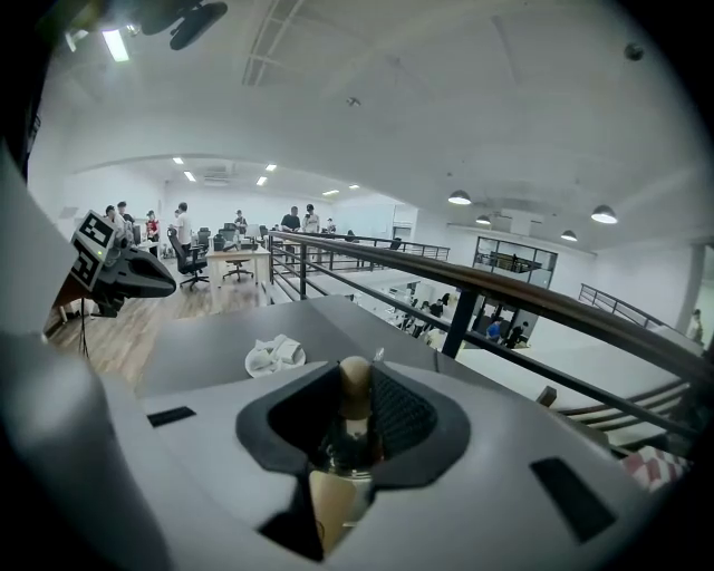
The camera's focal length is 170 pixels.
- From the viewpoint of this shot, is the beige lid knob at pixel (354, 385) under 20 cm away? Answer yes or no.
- Yes
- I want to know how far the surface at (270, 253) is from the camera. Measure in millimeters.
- Looks like 2242 mm.
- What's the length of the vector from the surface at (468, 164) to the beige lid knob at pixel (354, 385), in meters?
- Estimated: 4.793 m.
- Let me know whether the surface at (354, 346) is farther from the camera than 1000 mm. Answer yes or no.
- No
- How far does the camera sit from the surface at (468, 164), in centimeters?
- Approximately 301.5 cm.
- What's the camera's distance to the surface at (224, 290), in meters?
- 2.631 m.
